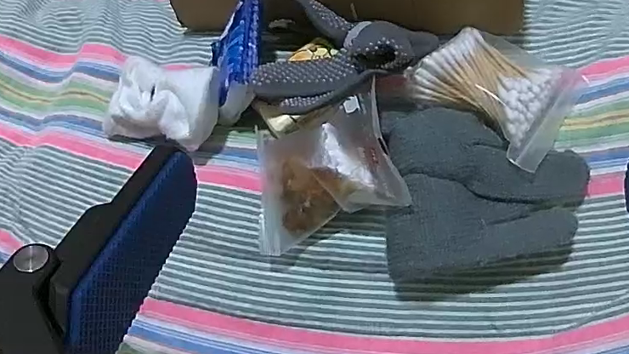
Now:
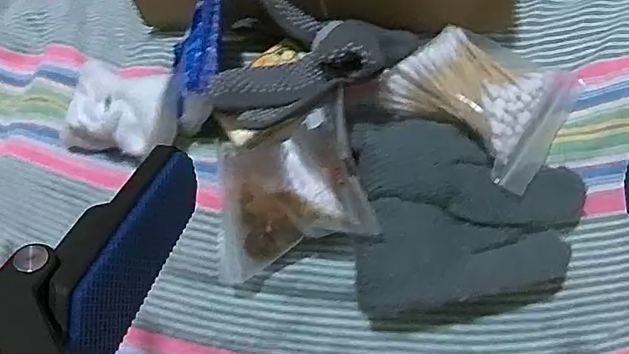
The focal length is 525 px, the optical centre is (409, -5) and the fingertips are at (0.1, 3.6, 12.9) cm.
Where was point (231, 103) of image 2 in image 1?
[273, 92]
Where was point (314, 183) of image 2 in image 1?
[351, 161]
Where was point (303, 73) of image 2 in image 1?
[337, 67]
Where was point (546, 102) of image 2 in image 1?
[553, 94]
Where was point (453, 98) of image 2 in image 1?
[472, 89]
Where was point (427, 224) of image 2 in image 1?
[451, 198]
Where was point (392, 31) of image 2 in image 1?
[415, 32]
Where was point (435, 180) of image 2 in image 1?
[458, 160]
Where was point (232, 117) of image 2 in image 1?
[272, 105]
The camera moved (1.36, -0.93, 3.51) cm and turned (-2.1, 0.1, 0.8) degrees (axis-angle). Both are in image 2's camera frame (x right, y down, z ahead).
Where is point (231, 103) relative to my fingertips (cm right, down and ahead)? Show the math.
In image 1: (273, 92)
Lens distortion: too large to triangulate
Depth ~ 25.4 cm
Right of the camera ~ -9.1 cm
Down from the camera ~ 5.5 cm
Offset = (right, down, depth) - fingertips = (-9.1, 5.5, 25.4) - (0.1, 3.6, 12.9) = (-9.2, 1.9, 12.5) cm
If I closed now, would that point be between the fingertips? no
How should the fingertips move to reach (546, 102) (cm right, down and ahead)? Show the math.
In image 1: (553, 94)
Lens distortion: small
With the camera's turn undone = (553, 94) rotated by (2.1, -0.1, -0.8) degrees = (552, 72)
Disparity in y = 72 - 102 = -30 px
Pixels from centre = 72 - (-5) = 77 px
Depth = (focal length * move down - pixels from centre * move ahead) / disparity = (525 * (-0.93) - 77 * 3.51) / (-30) = (-488.25 - 270.27) / (-30) = -758.52 / (-30) = 25.3 cm
Right of the camera ~ 6.8 cm
Down from the camera ~ 5.3 cm
Offset = (right, down, depth) - fingertips = (6.8, 5.3, 25.3) - (0.1, 3.6, 12.9) = (6.7, 1.7, 12.4) cm
If I closed now, would that point be between the fingertips? no
